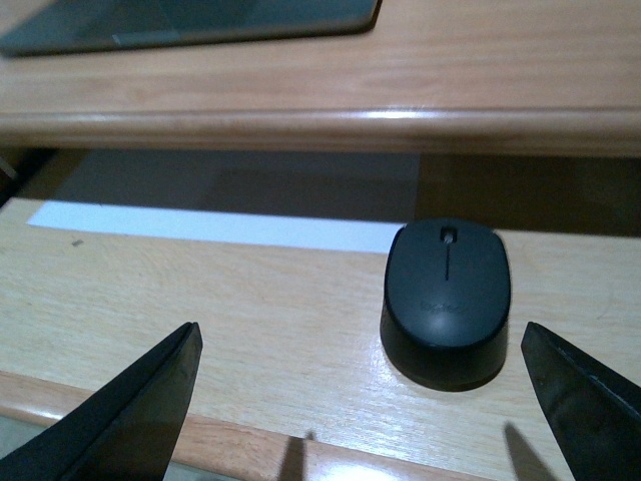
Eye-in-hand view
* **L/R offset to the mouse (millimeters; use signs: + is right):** 49
